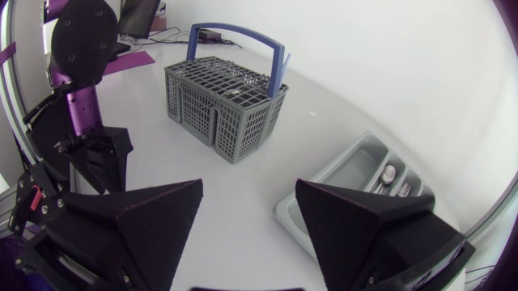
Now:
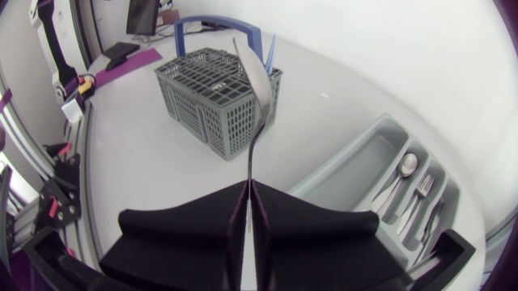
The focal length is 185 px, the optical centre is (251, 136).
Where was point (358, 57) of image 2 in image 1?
[341, 83]
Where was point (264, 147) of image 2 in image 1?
[263, 155]
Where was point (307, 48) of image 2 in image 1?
[293, 70]
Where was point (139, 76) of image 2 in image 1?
[131, 76]
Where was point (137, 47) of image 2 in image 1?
[128, 47]
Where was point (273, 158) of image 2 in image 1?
[274, 164]
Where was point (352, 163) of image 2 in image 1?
[342, 172]
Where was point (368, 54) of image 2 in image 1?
[351, 80]
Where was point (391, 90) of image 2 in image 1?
[369, 114]
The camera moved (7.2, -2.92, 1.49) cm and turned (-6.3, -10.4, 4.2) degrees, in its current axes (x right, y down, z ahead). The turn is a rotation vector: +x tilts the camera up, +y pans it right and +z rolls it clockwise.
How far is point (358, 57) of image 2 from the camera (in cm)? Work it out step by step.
In image 1: (341, 83)
Lens distortion: too large to triangulate
Depth by eye ≈ 57.4 cm
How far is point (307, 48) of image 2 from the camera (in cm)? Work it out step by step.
In image 1: (293, 70)
Lens distortion: too large to triangulate
Depth by eye ≈ 75.6 cm
